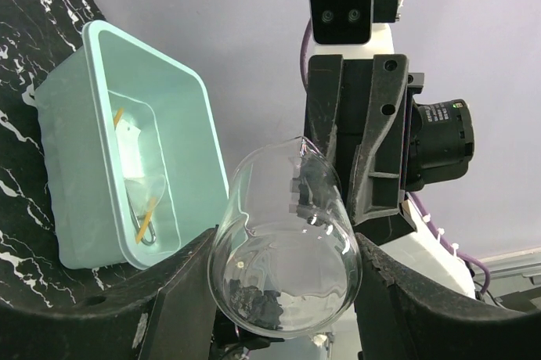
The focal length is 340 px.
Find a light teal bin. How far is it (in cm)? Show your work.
Position in the image: (117, 74)
Opposite edges: (45, 156), (215, 130)
Span in the image = √((215 - 45)² + (156 - 130)²) = 172 px
Physical span ≈ 23.0 cm
Distance = focal length · physical span / span in the image = 340 · 23.0 / 172 = 45.5 cm
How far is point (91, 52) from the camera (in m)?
0.360
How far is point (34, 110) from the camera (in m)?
0.434
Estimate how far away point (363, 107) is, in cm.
22.0
